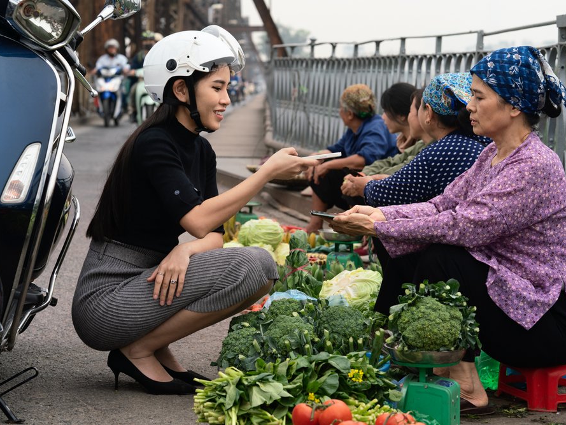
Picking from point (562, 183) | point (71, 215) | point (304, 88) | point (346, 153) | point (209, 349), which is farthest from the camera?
point (304, 88)

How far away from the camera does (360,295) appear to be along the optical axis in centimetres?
445

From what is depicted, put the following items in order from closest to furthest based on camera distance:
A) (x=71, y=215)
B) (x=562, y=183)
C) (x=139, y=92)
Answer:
(x=562, y=183)
(x=71, y=215)
(x=139, y=92)

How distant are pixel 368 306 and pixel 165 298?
1.13m

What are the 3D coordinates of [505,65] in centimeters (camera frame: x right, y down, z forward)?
(87, -58, 320)

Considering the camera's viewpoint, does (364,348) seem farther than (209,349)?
No

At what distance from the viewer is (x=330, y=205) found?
6962 millimetres

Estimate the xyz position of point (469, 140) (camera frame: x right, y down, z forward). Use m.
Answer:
(0.93, -0.36, 4.05)

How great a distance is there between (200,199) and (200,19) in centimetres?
6577

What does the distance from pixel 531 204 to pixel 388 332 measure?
3.39ft

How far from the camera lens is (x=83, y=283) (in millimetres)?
3529

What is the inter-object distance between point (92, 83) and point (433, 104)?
1881cm

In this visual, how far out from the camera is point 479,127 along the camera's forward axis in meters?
3.32

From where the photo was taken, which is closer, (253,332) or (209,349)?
(253,332)

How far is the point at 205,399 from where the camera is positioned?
2.88 meters

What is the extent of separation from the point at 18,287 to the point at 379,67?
5.94 metres

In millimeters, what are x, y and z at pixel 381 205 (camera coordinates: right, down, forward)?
(550, -39, 4531)

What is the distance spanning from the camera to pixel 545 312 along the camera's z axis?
3142 mm

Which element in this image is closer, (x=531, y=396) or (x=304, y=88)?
(x=531, y=396)

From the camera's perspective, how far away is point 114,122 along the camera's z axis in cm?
2163

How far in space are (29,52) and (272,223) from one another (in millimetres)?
3176

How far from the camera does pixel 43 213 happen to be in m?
2.92

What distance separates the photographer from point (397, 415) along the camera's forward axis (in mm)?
2645
